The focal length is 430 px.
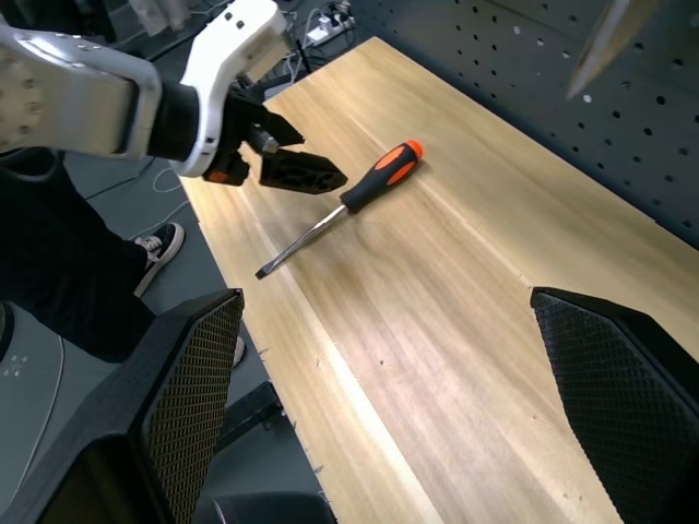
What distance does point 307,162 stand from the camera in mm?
337

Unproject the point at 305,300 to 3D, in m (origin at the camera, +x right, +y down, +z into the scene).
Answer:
(-0.032, 0.032, 0.347)

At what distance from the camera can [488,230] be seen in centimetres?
33.7

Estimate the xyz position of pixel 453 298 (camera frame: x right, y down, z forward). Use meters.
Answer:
(0.079, 0.027, 0.313)

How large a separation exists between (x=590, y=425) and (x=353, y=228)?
0.993 ft

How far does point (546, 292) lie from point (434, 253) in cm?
24.3

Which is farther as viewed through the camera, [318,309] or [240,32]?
[318,309]

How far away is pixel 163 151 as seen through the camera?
277mm

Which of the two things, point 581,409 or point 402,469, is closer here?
point 581,409

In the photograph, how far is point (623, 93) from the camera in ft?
0.953

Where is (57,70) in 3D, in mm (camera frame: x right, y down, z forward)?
(-146, -97, 216)

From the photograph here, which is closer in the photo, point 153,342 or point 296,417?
point 153,342

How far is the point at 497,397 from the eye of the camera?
268mm

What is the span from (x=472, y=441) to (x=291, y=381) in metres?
0.130

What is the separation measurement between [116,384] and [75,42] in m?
0.243

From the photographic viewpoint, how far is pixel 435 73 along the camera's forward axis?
19.05 inches

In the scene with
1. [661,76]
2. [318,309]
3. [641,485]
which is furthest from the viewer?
[318,309]

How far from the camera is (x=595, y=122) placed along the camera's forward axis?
32.3 centimetres

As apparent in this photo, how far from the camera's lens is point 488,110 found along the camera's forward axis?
1.336 feet

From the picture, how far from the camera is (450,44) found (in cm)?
44.1

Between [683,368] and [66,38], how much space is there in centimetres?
29.1

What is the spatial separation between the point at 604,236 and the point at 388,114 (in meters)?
0.239

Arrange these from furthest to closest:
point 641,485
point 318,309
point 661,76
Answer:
point 318,309, point 661,76, point 641,485
